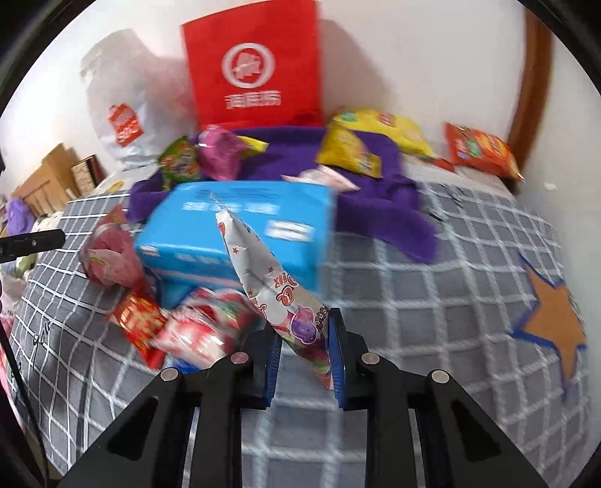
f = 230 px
Seen from the camera, which is farther off, the spot at pixel (494,202) or the spot at pixel (492,336)? spot at pixel (494,202)
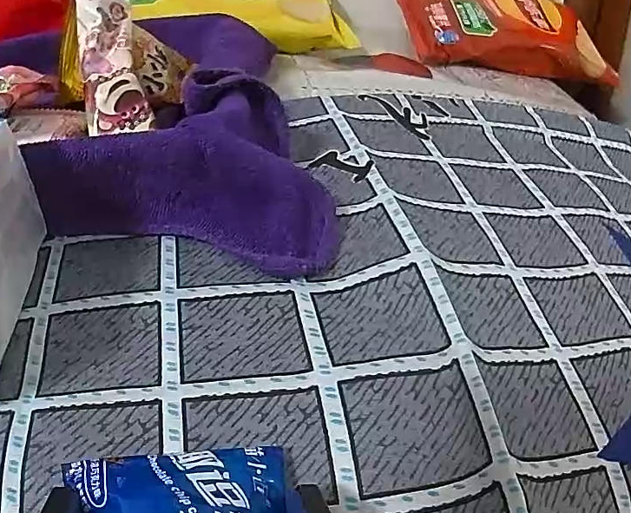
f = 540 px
Seen from the camera, which is farther off, the spot at pixel (331,424) or the spot at pixel (325,194)? spot at pixel (325,194)
